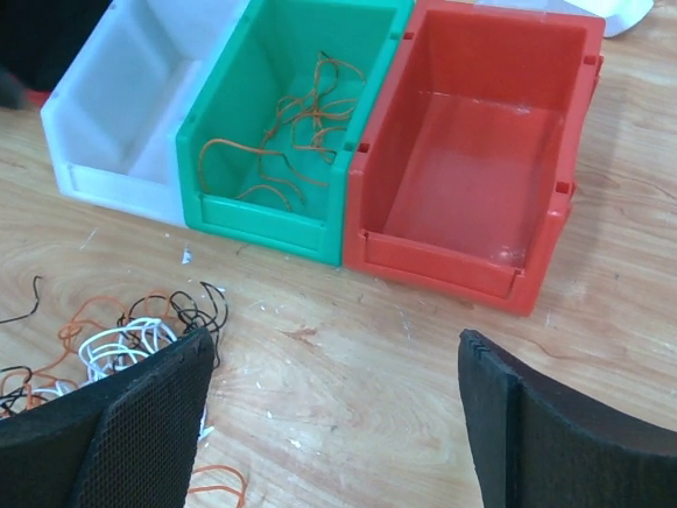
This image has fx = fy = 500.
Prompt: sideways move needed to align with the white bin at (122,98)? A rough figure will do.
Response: left by 0.19 metres

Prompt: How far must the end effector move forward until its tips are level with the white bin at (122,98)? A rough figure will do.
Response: 0.30 metres

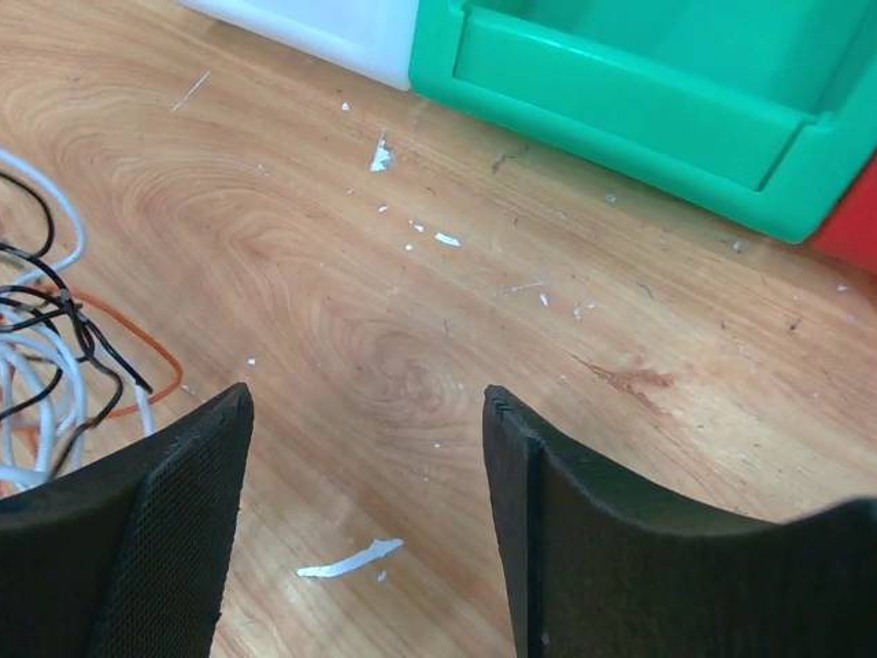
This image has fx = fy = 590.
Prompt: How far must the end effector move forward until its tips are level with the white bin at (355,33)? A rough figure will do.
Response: 0.11 metres

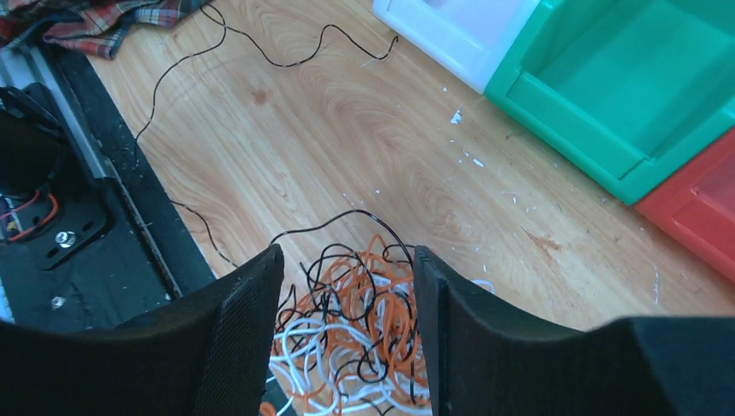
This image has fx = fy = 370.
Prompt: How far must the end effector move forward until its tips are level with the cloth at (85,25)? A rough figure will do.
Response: 0.31 metres

